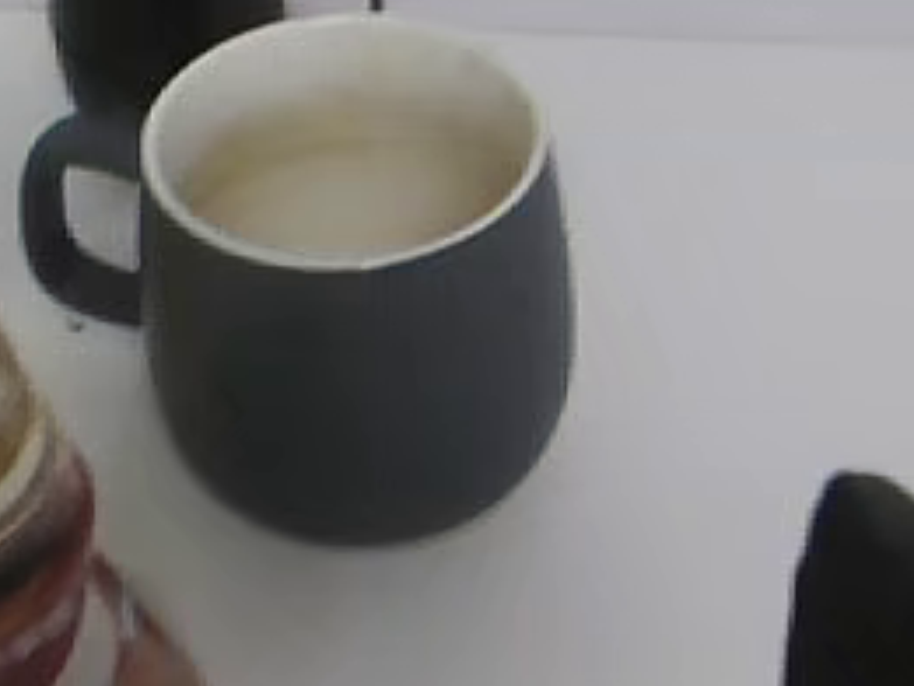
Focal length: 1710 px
The black cup — how wide is it in reality? [centimetres] Leave out the unit.
8.8

